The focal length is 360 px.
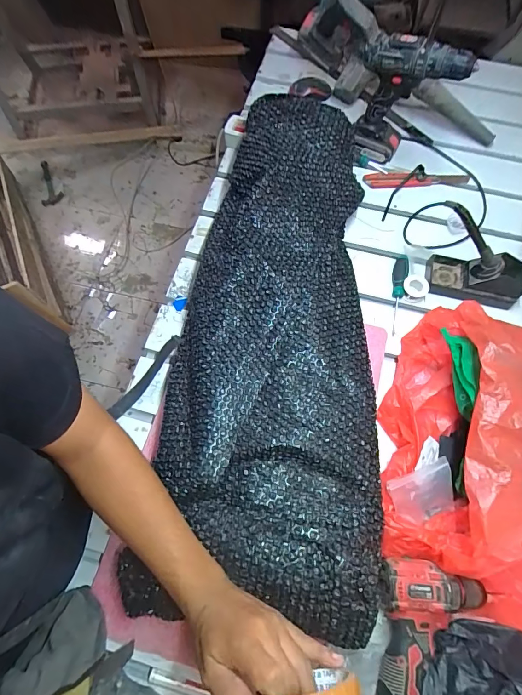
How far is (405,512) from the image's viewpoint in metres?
0.513

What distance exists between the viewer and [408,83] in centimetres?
63.2

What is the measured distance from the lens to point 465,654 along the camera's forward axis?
43.6 centimetres

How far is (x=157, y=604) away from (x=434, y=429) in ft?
1.517

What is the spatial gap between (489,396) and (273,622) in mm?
348

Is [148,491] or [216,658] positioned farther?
[148,491]

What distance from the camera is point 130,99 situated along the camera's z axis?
1.648 meters

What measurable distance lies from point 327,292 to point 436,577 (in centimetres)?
42.0

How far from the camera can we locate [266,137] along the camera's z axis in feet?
2.120

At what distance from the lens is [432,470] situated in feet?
1.665

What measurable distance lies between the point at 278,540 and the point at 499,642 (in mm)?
289

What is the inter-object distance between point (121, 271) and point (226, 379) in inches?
49.54

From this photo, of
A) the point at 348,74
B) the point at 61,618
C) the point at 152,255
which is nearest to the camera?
the point at 61,618

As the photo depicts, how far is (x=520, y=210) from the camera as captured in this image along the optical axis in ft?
2.380

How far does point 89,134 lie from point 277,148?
1648 millimetres

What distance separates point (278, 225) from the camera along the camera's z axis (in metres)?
0.613

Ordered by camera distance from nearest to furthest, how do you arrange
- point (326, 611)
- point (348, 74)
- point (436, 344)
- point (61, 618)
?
point (326, 611), point (61, 618), point (436, 344), point (348, 74)

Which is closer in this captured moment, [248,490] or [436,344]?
[248,490]

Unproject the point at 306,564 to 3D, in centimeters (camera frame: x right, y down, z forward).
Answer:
(5.1, 24.3, 40.5)

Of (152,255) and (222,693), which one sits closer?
(222,693)

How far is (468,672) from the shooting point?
1.375 ft

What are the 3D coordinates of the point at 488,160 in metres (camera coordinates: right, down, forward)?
(0.493, -0.406, 0.785)

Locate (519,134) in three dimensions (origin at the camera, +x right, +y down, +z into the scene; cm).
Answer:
(55.8, -45.9, 78.0)
